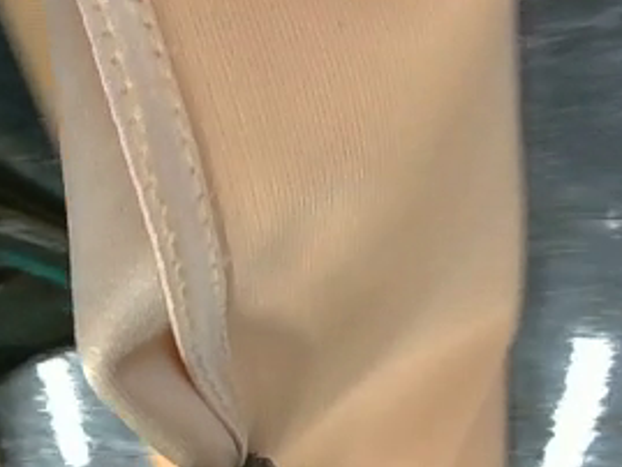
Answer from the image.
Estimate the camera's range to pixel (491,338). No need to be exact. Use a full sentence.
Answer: Measured from the camera, pixel (491,338) is 17 centimetres away.
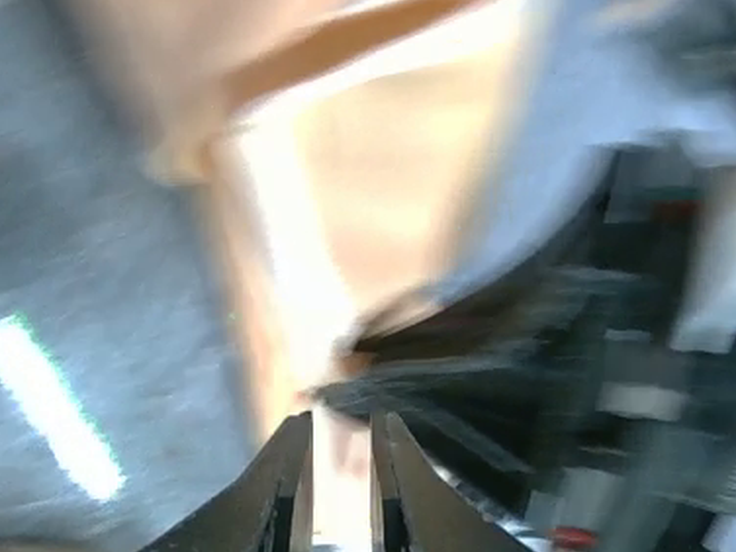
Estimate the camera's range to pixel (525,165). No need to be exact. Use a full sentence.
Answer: Measured from the camera, pixel (525,165) is 27 centimetres away.
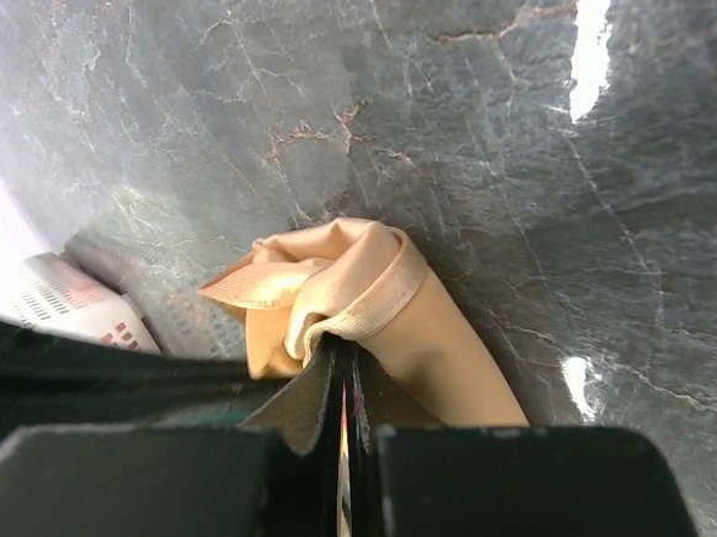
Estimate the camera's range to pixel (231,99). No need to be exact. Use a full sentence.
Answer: Measured from the camera, pixel (231,99) is 14 centimetres away.
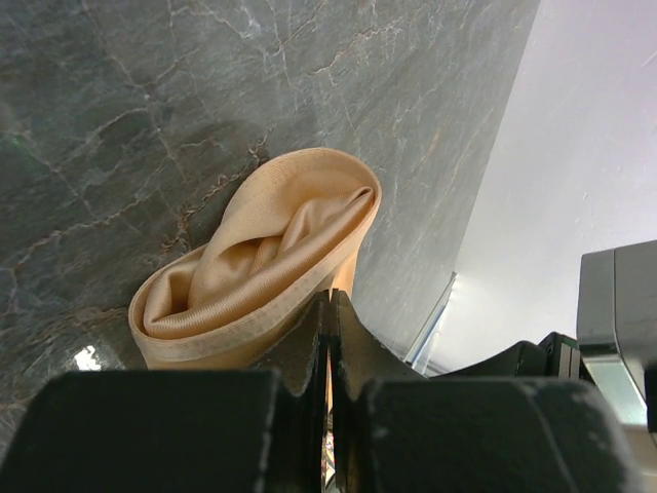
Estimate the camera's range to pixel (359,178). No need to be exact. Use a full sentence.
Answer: Measured from the camera, pixel (359,178) is 14 centimetres away.
